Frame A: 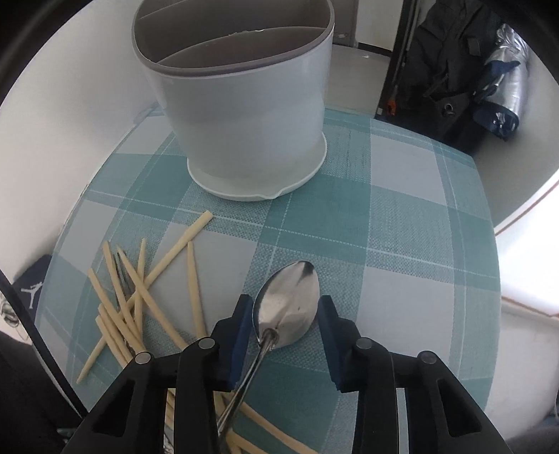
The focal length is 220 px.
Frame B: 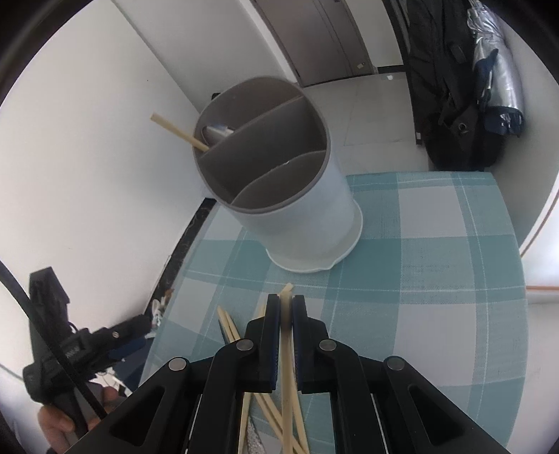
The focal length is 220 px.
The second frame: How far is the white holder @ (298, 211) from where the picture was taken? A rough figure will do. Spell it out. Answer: fifteen centimetres
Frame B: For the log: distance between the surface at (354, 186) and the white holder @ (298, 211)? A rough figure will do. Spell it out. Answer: fifteen centimetres
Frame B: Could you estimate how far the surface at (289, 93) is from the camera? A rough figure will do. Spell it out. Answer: seventeen centimetres
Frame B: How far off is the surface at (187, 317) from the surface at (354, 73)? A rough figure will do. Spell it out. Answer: two hundred forty-five centimetres
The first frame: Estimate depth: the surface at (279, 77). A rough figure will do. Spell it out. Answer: eight centimetres
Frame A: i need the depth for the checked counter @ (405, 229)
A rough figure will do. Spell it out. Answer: fourteen centimetres
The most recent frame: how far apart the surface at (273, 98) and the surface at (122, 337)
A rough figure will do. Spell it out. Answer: twenty-four centimetres
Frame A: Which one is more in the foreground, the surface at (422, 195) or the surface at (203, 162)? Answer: the surface at (203, 162)
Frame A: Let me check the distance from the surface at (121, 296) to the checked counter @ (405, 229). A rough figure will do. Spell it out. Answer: twenty centimetres
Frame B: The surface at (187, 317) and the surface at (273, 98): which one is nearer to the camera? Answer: the surface at (273, 98)
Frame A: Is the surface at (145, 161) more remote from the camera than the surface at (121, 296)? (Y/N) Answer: Y
